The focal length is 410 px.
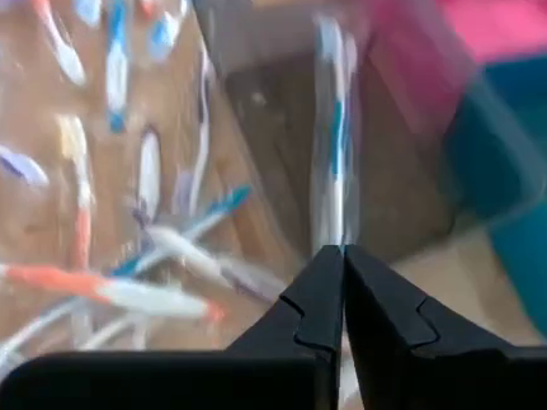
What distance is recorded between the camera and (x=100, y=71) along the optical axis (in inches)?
11.79

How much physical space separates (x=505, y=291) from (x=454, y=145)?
0.335 ft

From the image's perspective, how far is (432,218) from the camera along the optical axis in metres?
0.273

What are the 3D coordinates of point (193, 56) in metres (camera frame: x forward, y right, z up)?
(0.309, -0.058, 0.110)

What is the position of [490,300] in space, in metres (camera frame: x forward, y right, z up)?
(0.255, 0.140, -0.062)

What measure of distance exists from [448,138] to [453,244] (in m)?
0.073

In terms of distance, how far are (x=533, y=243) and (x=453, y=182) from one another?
0.073m

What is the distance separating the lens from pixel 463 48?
229 millimetres

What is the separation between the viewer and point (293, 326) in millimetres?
65

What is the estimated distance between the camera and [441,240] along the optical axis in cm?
26.8

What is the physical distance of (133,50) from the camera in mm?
307

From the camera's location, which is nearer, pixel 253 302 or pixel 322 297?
pixel 322 297

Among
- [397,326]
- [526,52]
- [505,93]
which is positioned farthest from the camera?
[505,93]

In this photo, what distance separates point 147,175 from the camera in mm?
272

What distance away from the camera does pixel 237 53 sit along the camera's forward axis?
0.970ft

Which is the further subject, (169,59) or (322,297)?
(169,59)

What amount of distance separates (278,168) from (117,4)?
18.1cm
